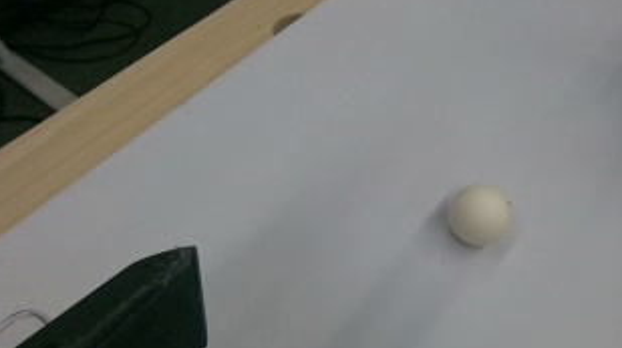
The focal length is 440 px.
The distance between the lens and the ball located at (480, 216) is 0.273 m.
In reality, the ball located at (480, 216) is 0.038 m wide.
